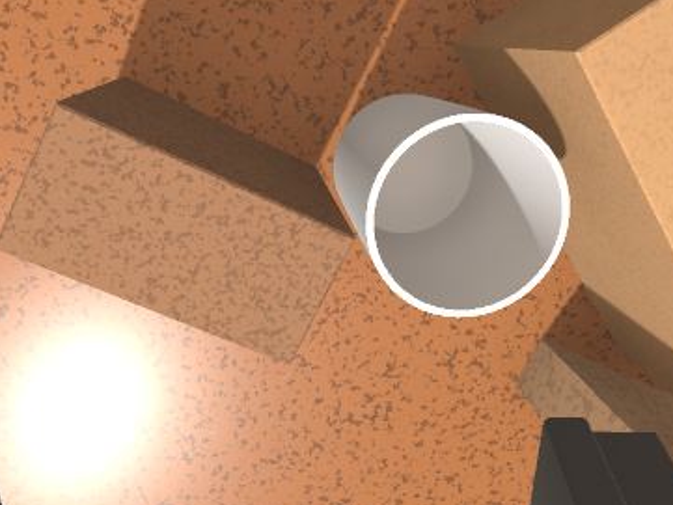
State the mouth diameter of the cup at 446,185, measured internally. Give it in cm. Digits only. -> 6.4
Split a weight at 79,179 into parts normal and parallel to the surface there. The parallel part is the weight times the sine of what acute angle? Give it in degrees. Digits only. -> 0
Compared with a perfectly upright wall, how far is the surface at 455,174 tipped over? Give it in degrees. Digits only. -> 90
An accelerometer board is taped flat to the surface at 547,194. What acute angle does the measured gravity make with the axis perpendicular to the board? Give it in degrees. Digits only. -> 90
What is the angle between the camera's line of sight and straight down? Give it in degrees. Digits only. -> 19
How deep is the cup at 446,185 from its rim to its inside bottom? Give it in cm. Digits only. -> 8.8
